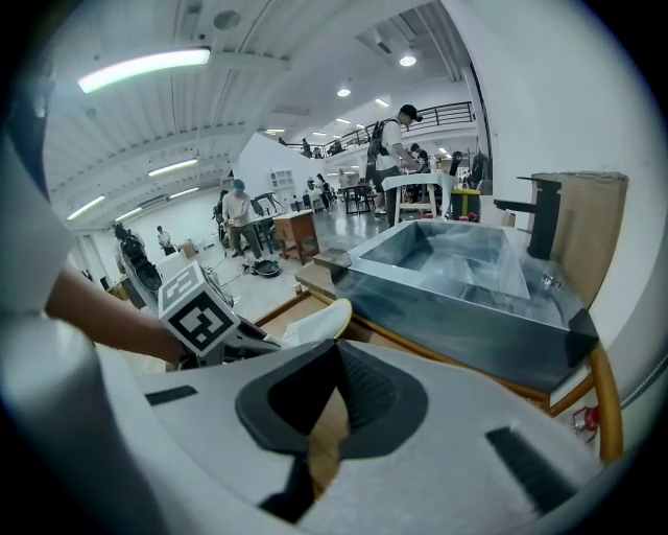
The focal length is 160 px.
How far off is the surface at x=233, y=272 from the slipper near x=319, y=319? Give it in inches. Digits only.
120.9
How far off is the surface at x=307, y=279 from the surface at x=402, y=185? Give it in inches. Digits only.
57.9
Can you tell how far the slipper near x=319, y=319 is from the camera? Give it in inches. Digits only.
13.1
Could you check if the surface at x=233, y=272 is closer to the camera than 50 inches? Write 1 for yes and 0 for no.
0
Tell me the distance between the camera and the surface at x=402, y=185. Give it in inches. Digits only.
57.7
Which of these is closer to the viewer: the surface at x=419, y=175 or the surface at x=278, y=317?
surface at x=278, y=317
